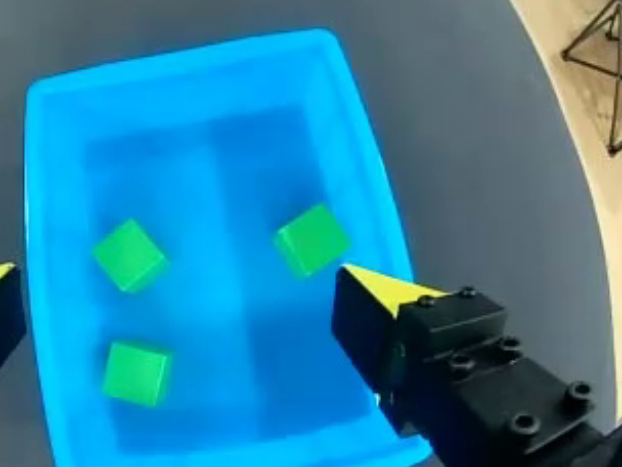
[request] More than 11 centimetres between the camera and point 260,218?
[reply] yes
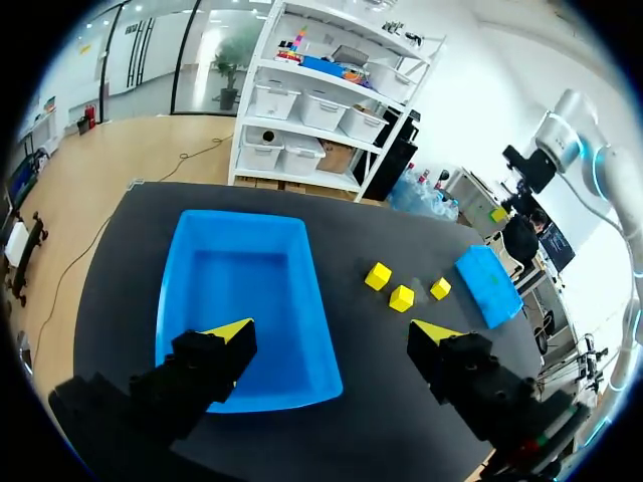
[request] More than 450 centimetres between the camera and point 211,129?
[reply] no
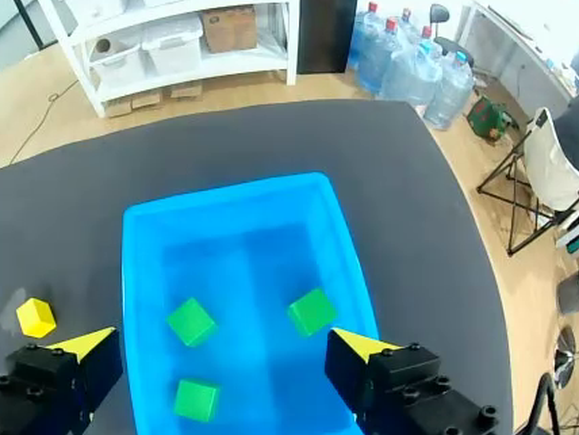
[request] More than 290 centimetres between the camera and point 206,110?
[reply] no
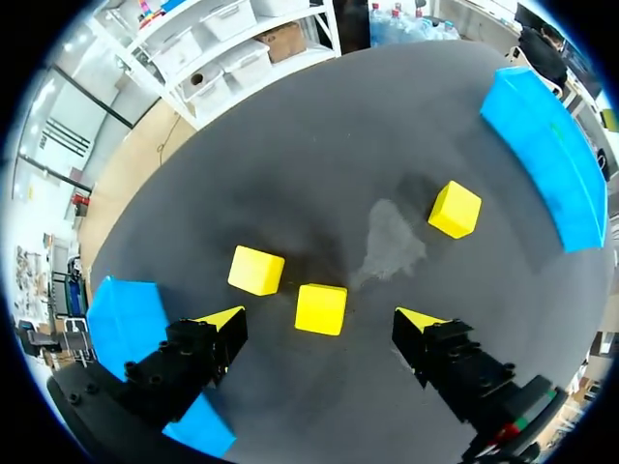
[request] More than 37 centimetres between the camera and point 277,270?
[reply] no
